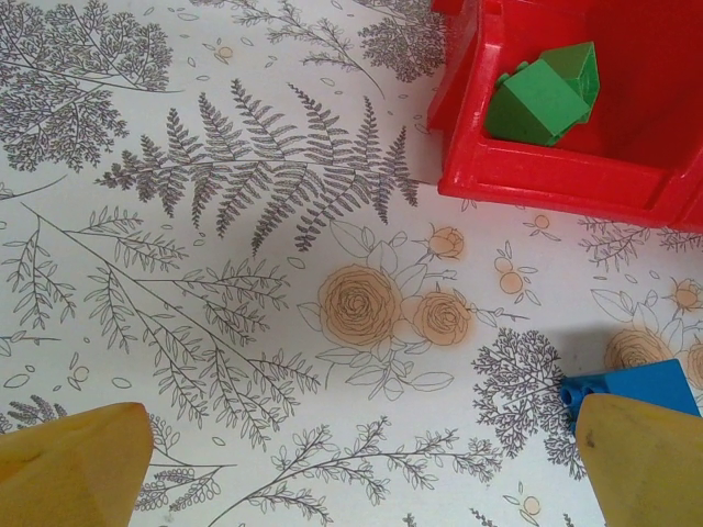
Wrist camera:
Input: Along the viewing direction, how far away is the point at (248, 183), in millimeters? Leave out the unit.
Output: 215
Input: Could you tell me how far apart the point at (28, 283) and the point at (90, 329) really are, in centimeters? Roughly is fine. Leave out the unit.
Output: 3
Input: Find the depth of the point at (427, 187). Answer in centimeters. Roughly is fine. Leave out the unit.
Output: 23
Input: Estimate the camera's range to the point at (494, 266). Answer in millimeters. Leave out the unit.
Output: 222
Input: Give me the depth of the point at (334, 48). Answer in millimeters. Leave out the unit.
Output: 251
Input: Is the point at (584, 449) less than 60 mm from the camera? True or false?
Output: false
